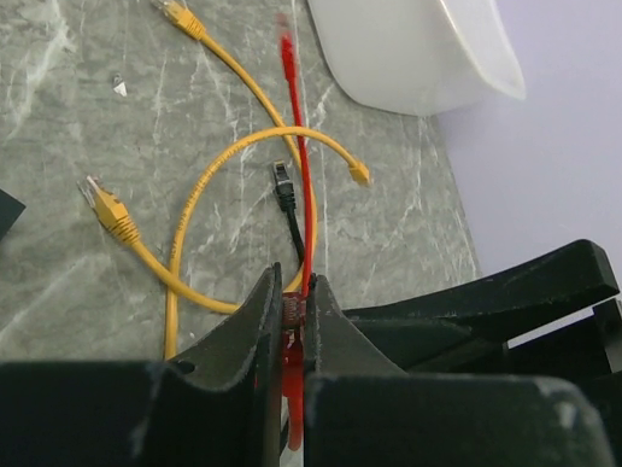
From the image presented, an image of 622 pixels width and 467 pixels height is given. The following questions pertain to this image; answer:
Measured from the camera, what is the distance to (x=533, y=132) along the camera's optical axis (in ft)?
2.403

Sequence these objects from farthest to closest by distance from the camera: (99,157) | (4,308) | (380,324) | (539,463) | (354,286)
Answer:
(354,286) → (99,157) → (4,308) → (380,324) → (539,463)

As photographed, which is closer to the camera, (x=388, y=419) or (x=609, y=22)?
(x=388, y=419)

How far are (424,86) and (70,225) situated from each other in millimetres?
388

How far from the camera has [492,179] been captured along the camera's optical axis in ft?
2.546

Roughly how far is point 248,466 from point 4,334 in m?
0.200

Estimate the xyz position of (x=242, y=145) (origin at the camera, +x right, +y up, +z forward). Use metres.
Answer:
(-0.048, 0.063, 0.336)

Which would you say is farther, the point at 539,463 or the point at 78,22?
the point at 78,22

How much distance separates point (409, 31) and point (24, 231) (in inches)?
14.59

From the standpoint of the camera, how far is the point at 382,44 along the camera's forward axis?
0.468 m

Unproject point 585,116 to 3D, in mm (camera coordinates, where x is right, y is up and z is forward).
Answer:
(409, 174, 688)

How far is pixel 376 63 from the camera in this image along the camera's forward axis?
48.6 cm

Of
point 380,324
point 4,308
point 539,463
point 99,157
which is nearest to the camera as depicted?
point 539,463

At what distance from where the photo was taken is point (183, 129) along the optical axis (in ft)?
1.078

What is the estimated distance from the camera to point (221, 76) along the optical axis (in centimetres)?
37.3

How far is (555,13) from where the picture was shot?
2.296 ft

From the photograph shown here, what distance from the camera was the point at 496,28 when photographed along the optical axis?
0.689 meters

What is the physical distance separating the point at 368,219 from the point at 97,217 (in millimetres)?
304

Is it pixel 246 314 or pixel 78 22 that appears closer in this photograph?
pixel 246 314

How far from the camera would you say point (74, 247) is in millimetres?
247

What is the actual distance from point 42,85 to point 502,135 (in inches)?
27.08

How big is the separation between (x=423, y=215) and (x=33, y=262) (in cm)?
49.2

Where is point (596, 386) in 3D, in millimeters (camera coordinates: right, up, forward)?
(90, -48, 146)
